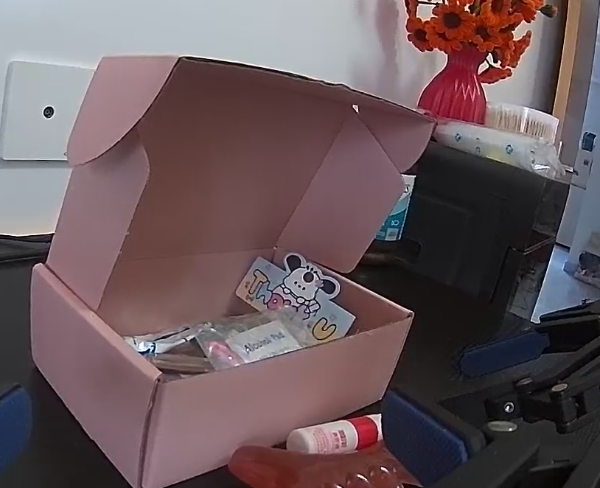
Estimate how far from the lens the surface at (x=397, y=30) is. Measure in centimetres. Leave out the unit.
86.7

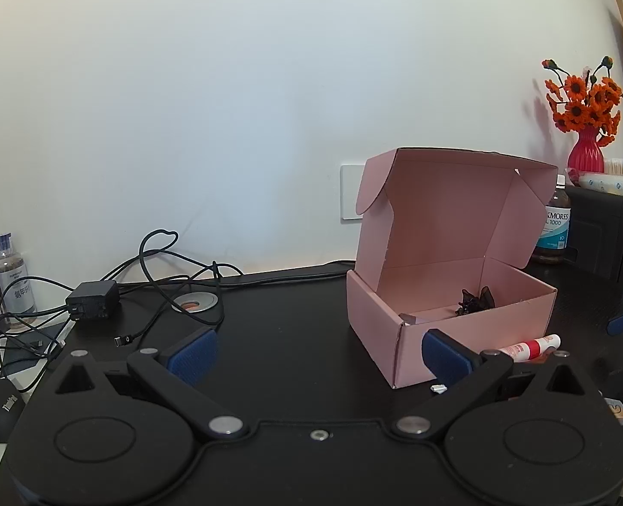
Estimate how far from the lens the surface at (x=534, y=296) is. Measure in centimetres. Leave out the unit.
26.0

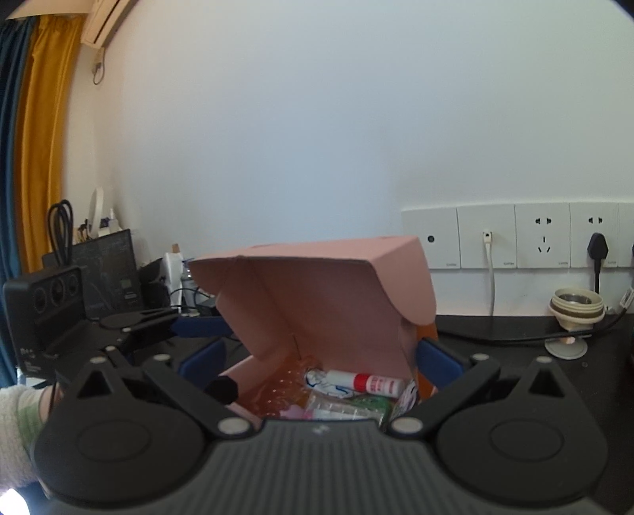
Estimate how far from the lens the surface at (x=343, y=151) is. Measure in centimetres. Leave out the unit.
45.2

